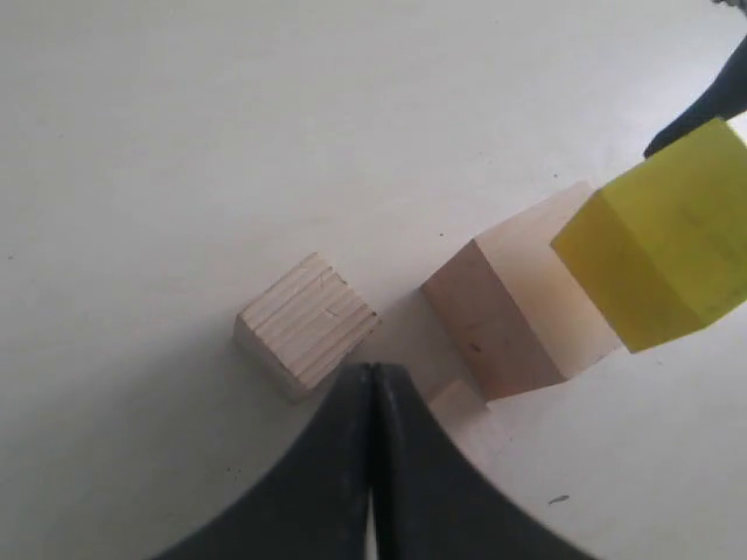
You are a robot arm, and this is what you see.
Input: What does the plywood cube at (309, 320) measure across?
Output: 53 millimetres
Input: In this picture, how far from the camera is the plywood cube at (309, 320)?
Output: 268 millimetres
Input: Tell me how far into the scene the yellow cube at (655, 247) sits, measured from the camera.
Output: 181 millimetres
